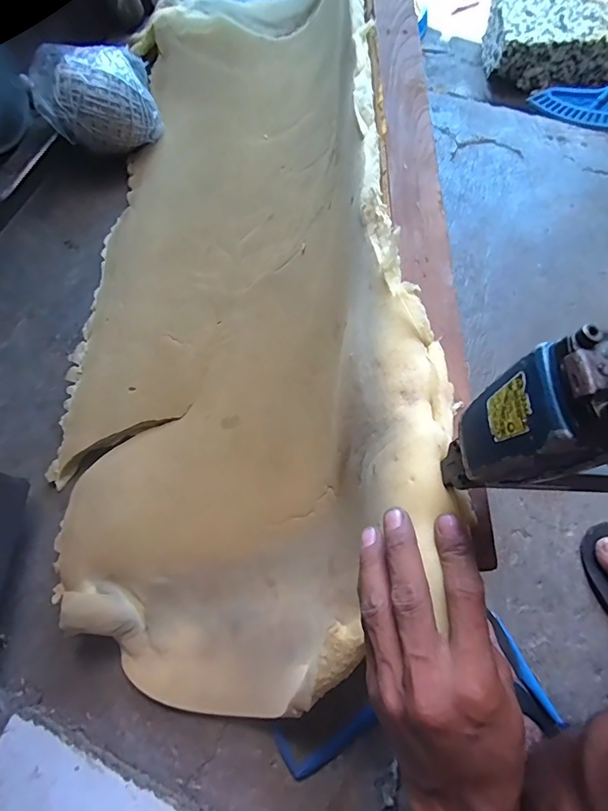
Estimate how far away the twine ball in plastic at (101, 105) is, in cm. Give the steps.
Edge pixels: (31, 98), (154, 99)
Physical size ≈ 21.8 cm
Apparent size = sqrt((154 - 31)^2 + (99 - 98)^2) = 123 px
Focal length ≈ 450 px
Depth = focal length * physical size / apparent size = 450 * 21.8 / 123 = 79.8 cm
